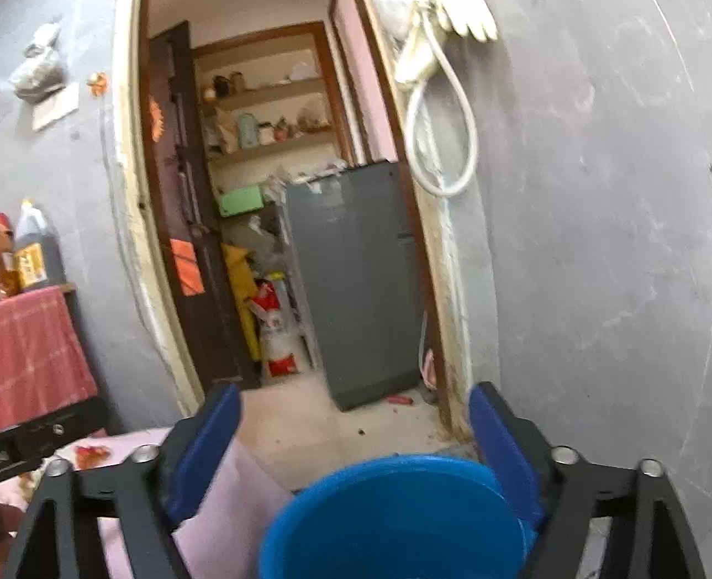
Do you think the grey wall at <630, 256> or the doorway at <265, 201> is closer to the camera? The grey wall is the nearer one.
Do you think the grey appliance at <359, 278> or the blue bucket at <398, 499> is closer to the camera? The blue bucket is the nearer one.
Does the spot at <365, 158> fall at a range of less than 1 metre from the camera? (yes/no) no
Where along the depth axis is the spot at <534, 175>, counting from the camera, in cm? 56.3 centimetres, roughly.
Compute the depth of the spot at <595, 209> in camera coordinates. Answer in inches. Depth: 17.1 inches.
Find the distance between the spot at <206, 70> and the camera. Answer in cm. Somewhere near 175.6 centimetres.
